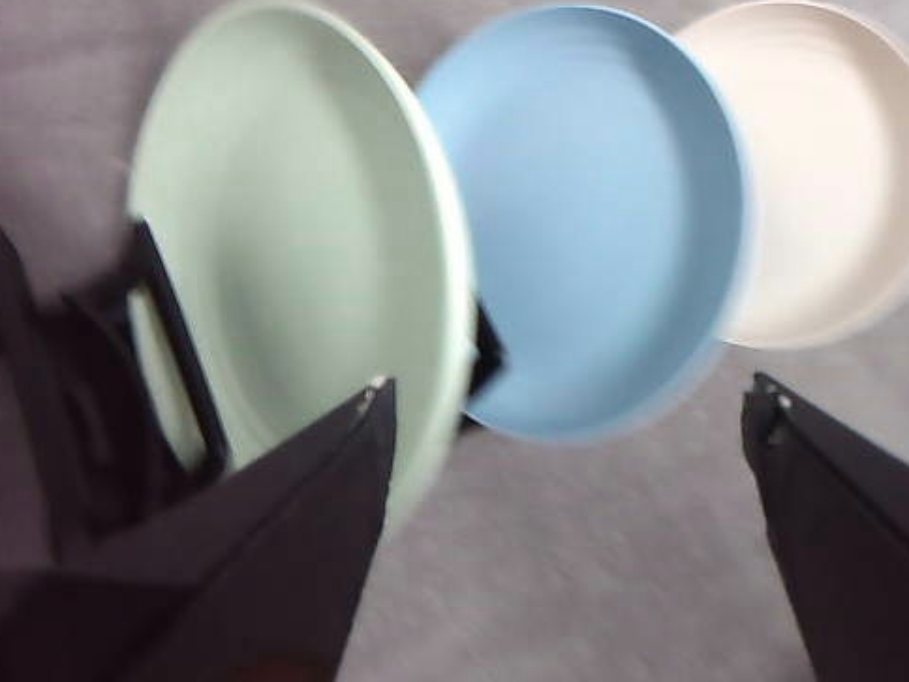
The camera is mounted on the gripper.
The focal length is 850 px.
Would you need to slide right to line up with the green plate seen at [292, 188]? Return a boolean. False
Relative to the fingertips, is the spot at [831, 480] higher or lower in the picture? Lower
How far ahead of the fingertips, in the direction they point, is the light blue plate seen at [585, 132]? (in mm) 288
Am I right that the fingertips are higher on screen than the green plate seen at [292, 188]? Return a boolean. False
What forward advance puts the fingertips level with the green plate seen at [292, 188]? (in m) 0.206
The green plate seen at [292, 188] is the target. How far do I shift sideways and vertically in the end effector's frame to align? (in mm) 110 to the left / 30 down
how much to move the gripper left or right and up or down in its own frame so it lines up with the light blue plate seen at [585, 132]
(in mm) 6 to the right / 27 down
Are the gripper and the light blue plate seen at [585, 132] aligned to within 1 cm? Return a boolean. False
